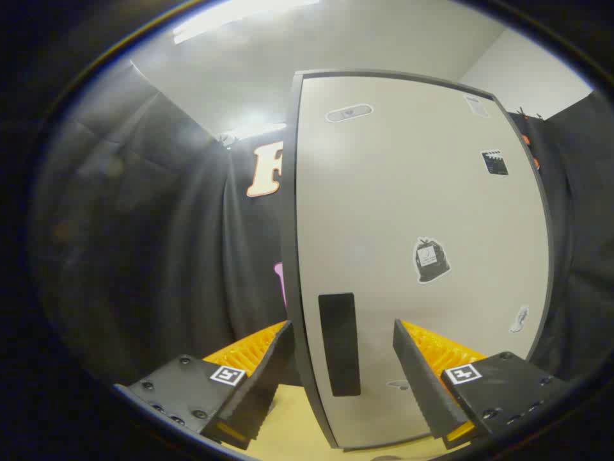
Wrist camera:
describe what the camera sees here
A fisheye view of a black and yellow gripper in front of a pale, dark-edged panel with stickers and a black rectangle on it, with dark curtains around it.
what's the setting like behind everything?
An indoor space hung with black curtains, with bright strip lights on a pale ceiling.
Let me know the depth of the spot near (421, 211).
around 16.3 cm
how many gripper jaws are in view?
two
